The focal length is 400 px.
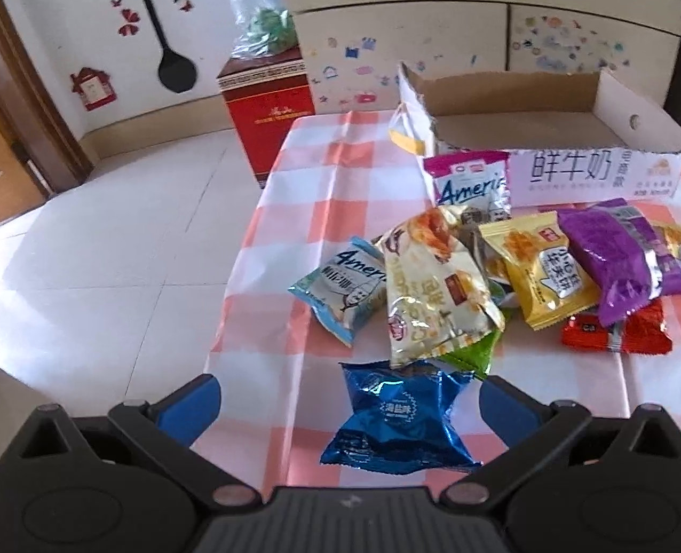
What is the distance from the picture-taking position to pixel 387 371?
0.790 feet

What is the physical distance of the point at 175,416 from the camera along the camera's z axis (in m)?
0.102

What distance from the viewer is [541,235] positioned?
0.261 metres

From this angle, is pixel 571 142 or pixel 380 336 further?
pixel 571 142

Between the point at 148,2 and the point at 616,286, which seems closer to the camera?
the point at 616,286

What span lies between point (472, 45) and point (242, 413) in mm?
475

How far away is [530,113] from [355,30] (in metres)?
0.246

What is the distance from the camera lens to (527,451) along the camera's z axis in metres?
0.069

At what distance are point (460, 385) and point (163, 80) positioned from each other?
1145 mm

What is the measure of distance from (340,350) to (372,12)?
0.392 meters

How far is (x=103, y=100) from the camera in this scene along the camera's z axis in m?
1.017

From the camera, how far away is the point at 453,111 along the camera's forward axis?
0.459m

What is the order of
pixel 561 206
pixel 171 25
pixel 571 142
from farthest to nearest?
1. pixel 171 25
2. pixel 571 142
3. pixel 561 206

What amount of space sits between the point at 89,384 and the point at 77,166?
83.3 centimetres

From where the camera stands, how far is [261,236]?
0.374m

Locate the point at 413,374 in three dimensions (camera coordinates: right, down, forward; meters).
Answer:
(0.043, 0.058, 0.229)

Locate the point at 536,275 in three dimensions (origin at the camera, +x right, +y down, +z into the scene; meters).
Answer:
(0.128, -0.001, 0.238)

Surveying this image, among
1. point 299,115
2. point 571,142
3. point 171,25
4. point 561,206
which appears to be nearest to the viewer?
point 561,206

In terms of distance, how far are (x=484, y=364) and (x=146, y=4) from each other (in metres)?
1.122

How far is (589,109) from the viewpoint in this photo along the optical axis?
43.1 cm

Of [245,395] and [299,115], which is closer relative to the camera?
[245,395]

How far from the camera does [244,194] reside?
0.880 metres

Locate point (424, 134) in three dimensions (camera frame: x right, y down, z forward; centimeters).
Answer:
(7.0, -12.1, 31.6)
